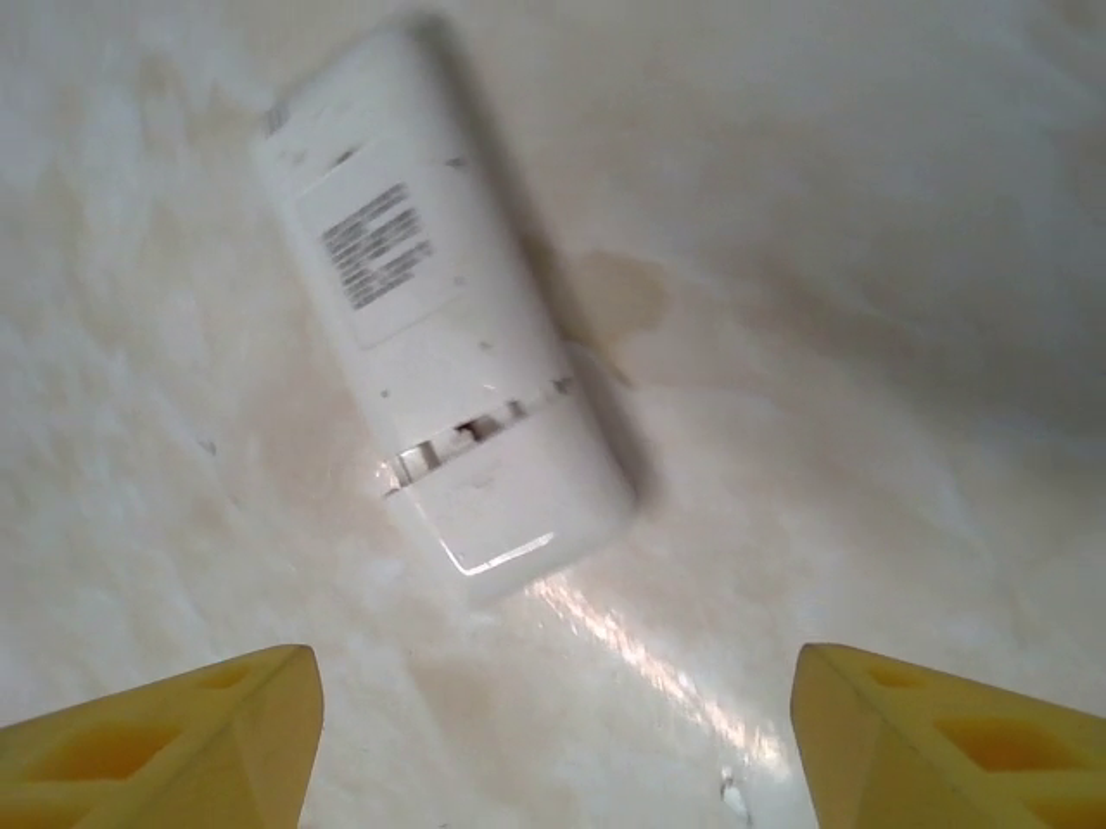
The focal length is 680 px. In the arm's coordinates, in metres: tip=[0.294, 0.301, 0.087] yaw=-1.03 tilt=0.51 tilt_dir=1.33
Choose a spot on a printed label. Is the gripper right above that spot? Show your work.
Printed label: at (381, 242)
Spot straight below the gripper: (671, 537)
Gap right in the picture ≈ -0.065 m
Gap up in the picture ≈ 0.070 m
Picture right, in the arm's axes = (cos(yaw), sin(yaw)) = (cos(-1.03), sin(-1.03)) = (0.515, -0.857)
Picture up, in the arm's axes = (-sin(yaw), cos(yaw)) = (0.857, 0.515)
Move = gap right · picture right + gap up · picture up = -0.065 · (0.515, -0.857) + 0.070 · (0.857, 0.515) = (0.027, 0.092) m
Goal = tip + move = (0.294, 0.301) + (0.027, 0.092) = (0.321, 0.393) m
Length of the move = √(0.027² + 0.092²) = 0.096 m
Lined up (within 0.02 m)? 0.096 ≥ 0.02, so no
